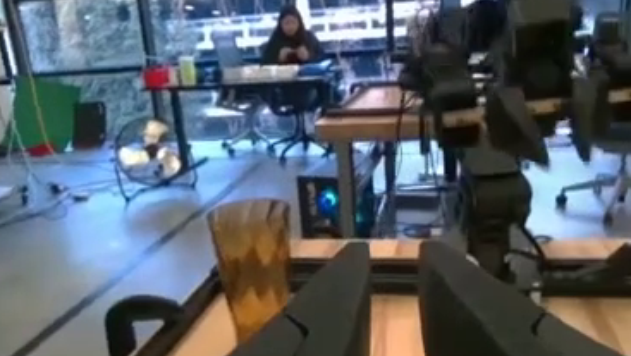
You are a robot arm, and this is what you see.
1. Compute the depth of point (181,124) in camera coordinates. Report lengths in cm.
430.9
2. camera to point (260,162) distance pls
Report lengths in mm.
4838
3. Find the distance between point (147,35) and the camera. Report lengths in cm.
485.1
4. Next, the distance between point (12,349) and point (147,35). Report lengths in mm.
3187
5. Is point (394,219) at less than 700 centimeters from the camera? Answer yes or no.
Yes
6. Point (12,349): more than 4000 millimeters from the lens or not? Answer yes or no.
No
